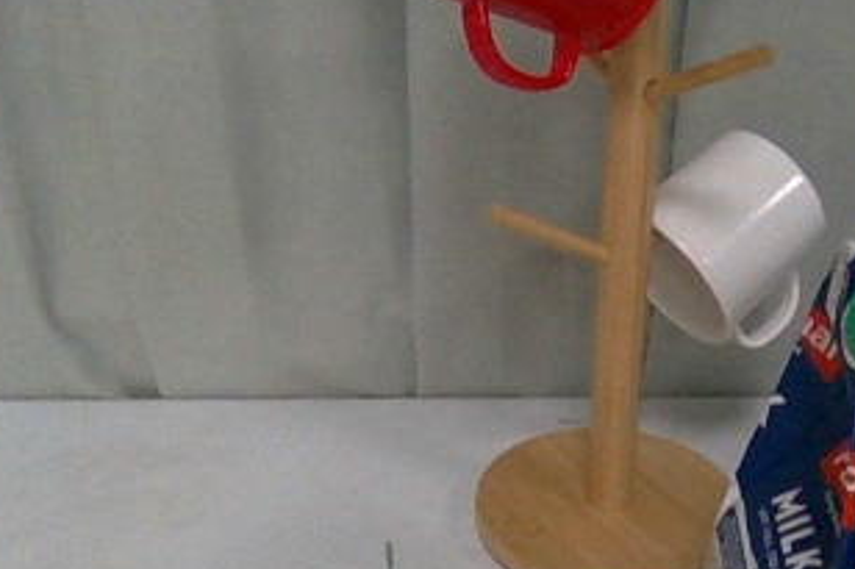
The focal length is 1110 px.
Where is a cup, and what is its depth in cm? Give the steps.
Location: (742, 215)
Edge pixels: (700, 337), (764, 138)
Apparent size = √((764 − 700)² + (337 − 138)²) = 209 px
Physical size ≈ 8.9 cm
Distance from the camera = focal length × physical size / apparent size = 1110 × 8.9 / 209 = 47.3 cm
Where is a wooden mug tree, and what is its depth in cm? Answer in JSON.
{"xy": [598, 514], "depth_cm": 51.2}
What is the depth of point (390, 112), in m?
0.508
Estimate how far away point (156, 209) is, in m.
0.530
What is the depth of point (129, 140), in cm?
50.6
